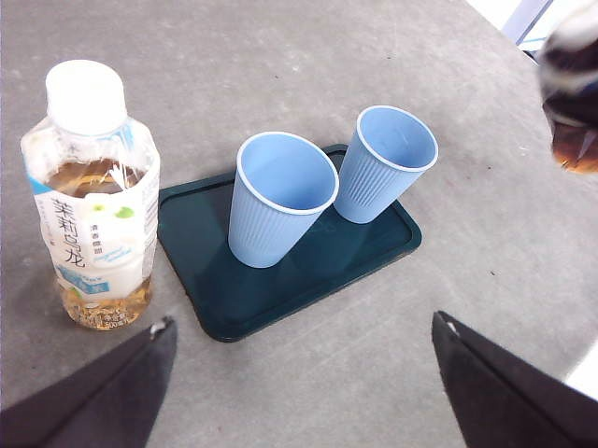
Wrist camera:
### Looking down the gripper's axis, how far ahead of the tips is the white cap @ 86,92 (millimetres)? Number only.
94

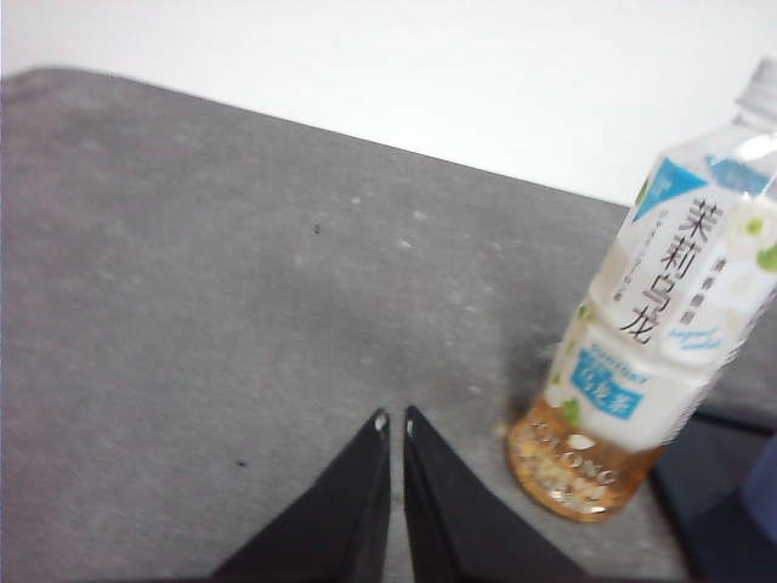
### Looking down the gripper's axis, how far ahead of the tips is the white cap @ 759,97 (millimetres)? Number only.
105

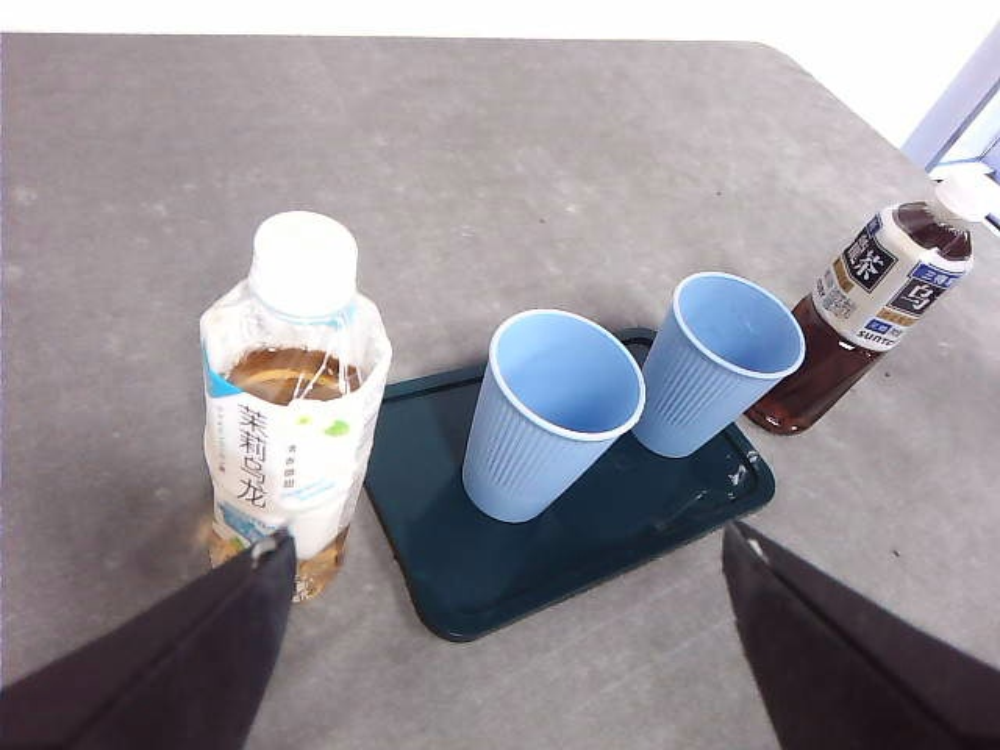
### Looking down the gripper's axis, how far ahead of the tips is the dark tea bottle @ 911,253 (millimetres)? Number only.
327

